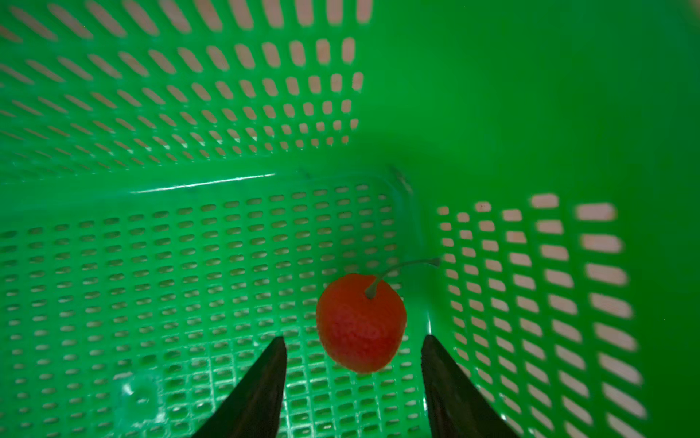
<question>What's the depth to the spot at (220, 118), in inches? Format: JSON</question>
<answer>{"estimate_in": 3.7}</answer>
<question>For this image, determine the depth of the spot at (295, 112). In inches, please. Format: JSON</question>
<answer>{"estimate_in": 3.7}</answer>
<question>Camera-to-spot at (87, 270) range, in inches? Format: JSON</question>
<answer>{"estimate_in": 4.9}</answer>
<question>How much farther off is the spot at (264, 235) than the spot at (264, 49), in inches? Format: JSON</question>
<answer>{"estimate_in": 2.5}</answer>
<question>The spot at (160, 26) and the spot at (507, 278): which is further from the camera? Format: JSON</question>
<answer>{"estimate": "spot at (507, 278)"}</answer>
